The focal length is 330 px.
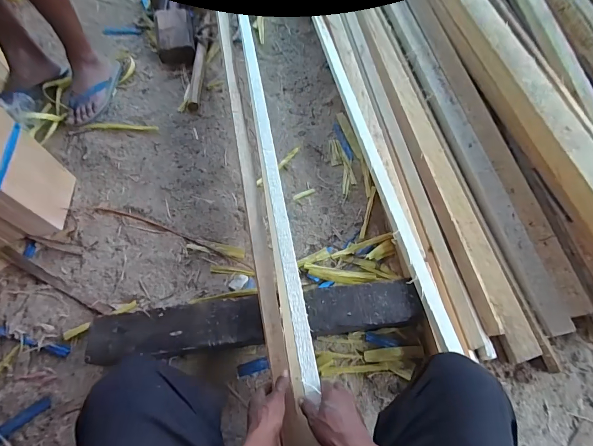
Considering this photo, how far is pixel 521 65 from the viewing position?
0.899 metres

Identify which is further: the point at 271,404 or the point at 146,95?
the point at 146,95

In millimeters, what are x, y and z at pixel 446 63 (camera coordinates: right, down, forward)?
(481, -511, 1063)

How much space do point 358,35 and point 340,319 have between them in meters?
0.897

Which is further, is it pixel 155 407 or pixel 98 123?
pixel 98 123

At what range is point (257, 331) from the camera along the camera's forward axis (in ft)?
2.162

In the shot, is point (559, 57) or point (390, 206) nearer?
point (390, 206)

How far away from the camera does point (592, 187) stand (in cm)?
74.1

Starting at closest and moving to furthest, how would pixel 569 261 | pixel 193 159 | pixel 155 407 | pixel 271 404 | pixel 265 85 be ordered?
pixel 155 407 < pixel 271 404 < pixel 569 261 < pixel 193 159 < pixel 265 85

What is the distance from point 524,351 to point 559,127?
53.9cm

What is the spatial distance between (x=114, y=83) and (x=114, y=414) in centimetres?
99.7

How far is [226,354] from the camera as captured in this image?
28.05 inches

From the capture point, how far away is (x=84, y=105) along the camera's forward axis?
100.2 centimetres

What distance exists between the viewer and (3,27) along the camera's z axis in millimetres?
910

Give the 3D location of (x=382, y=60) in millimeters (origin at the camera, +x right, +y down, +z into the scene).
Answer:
(270, -507, 1037)

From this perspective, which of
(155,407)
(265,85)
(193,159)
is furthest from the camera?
(265,85)

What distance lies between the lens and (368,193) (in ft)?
2.936

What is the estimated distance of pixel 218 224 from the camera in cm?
86.7

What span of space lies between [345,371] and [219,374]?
0.271 meters

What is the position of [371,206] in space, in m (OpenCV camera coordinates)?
(0.197, -0.044, 0.877)

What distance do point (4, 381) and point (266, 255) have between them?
61.0 centimetres

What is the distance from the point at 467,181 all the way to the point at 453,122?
0.585ft

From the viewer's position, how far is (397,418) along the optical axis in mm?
484
